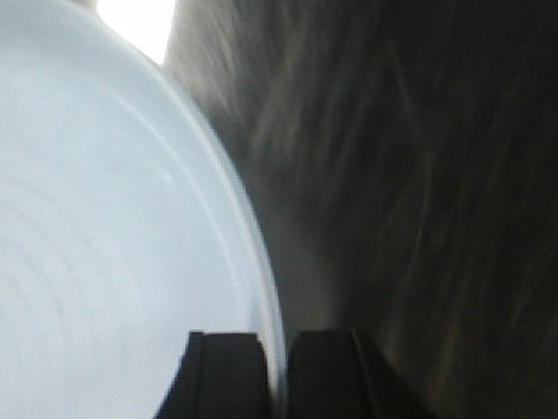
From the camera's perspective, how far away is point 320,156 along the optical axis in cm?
18.2

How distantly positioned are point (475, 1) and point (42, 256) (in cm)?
13.0

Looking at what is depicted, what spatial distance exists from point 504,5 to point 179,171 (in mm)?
103

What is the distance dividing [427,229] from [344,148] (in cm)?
3.1

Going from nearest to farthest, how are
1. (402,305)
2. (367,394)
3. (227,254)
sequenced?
(367,394) < (227,254) < (402,305)

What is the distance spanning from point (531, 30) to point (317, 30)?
0.06 metres

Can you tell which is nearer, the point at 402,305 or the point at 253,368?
the point at 253,368

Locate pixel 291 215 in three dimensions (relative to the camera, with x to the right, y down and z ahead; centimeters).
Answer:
(0.3, 0.2, 18.0)

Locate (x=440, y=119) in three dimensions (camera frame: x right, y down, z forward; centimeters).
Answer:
(4.3, -2.4, 17.8)

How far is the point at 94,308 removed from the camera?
0.486 ft

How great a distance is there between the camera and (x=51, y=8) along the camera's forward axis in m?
0.14

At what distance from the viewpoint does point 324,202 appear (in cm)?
17.9

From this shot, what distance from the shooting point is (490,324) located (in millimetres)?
166

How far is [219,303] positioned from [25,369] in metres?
0.05

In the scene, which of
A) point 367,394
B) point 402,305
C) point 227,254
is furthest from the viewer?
point 402,305

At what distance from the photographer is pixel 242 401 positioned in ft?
0.30

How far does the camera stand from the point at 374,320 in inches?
6.74

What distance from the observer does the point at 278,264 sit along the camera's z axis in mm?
178

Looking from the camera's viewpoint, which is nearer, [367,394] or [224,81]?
[367,394]

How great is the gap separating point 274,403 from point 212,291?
0.04 metres

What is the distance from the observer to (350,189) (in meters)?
0.18

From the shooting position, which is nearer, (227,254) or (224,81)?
(227,254)

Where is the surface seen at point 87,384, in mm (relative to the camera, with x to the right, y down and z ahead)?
(-43, 39, 148)
